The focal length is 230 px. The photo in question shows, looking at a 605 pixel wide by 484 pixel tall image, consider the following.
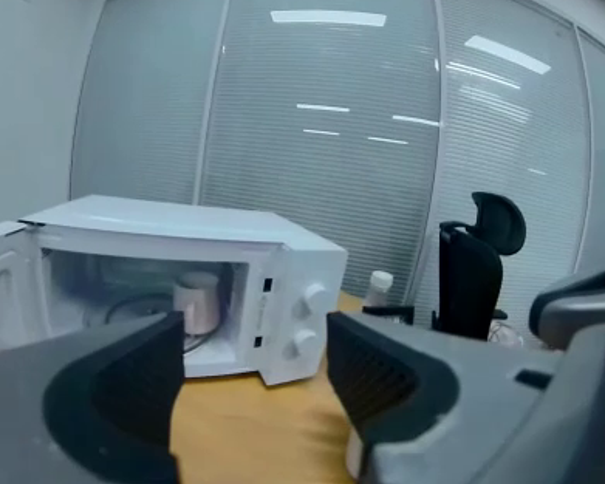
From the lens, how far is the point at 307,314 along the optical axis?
35.0 centimetres

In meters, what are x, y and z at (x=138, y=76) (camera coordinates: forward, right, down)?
(0.924, -0.935, -0.941)

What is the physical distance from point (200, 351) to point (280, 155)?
865 millimetres

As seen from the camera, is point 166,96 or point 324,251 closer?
point 324,251

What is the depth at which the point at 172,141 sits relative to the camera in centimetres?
100.4

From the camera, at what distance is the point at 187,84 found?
93.2cm

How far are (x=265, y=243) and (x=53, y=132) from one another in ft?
5.877

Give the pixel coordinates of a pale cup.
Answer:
(198, 303)

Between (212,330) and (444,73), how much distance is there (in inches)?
51.40

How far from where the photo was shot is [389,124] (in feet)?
3.056

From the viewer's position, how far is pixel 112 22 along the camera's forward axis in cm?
81.8

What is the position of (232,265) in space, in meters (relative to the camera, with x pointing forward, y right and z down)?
(0.418, -0.126, 0.045)

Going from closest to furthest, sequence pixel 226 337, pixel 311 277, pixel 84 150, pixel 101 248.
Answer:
pixel 101 248
pixel 311 277
pixel 226 337
pixel 84 150

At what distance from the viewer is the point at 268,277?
34.0cm

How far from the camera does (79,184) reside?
42.79 inches

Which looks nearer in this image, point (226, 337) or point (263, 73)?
point (226, 337)

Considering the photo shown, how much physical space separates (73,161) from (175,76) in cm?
96.0

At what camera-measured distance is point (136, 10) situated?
805 millimetres
